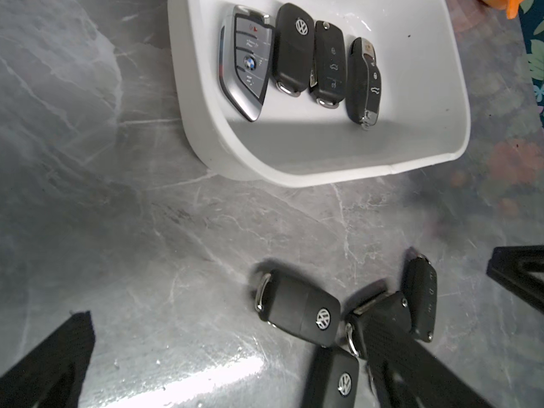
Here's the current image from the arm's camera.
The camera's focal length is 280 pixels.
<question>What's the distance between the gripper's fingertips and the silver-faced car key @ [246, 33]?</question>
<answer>roughly 6.7 inches</answer>
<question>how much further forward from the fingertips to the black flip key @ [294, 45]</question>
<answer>6.6 inches in the pointing direction.</answer>
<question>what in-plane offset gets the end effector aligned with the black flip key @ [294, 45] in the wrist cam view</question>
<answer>I'd say 1.8 inches to the right and 2.7 inches up.</answer>
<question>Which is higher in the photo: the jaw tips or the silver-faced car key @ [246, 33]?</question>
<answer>The silver-faced car key @ [246, 33] is higher in the photo.</answer>
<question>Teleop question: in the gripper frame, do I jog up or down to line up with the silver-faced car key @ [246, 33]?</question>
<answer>In the gripper's frame, pointing straight at the silver-faced car key @ [246, 33] requires the gripper to move up.</answer>
